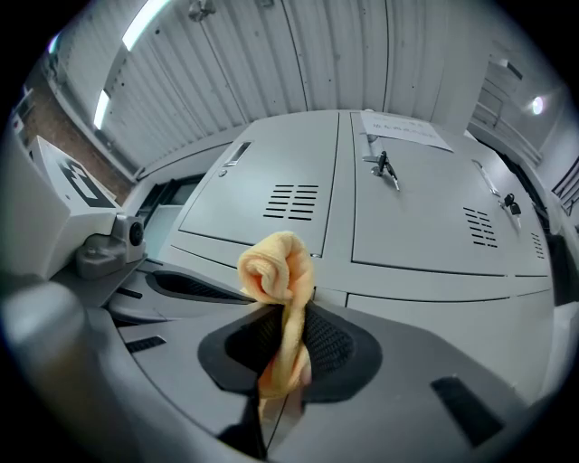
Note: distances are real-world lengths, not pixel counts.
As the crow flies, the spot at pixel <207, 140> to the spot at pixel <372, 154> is 225.5 centimetres.
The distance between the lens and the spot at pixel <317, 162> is 21.3 centimetres.
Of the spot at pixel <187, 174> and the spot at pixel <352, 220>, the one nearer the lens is the spot at pixel <352, 220>.
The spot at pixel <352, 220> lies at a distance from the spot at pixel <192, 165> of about 258.3 centimetres.
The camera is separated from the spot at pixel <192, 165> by 180.7 centimetres.
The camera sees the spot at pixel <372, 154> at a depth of 19.7 centimetres.
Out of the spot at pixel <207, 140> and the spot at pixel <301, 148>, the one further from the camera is the spot at pixel <207, 140>.
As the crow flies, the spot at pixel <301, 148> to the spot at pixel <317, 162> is 6.0 centimetres.
